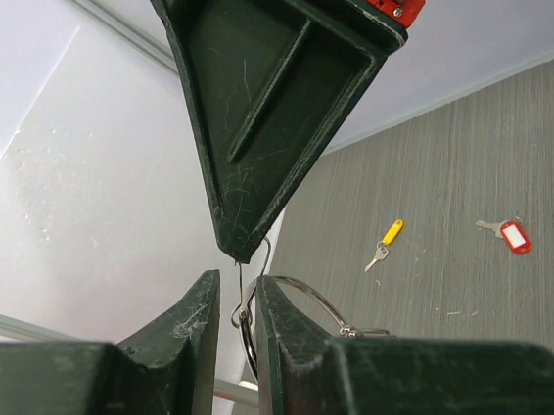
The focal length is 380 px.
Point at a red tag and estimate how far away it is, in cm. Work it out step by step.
Pixel: (513, 234)
Edges: (507, 222), (525, 252)
Span in pixels = sqrt((525 - 507)^2 + (252 - 222)^2) = 35 px
Actual span ≈ 4.5 cm
Distance from the camera = focal length * actual span / span in pixels = 380 * 4.5 / 35 = 48.9 cm
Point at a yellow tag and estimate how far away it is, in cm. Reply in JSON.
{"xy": [398, 224], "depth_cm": 63.1}
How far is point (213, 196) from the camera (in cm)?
12.9
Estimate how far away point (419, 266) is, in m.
0.57
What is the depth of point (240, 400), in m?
0.54
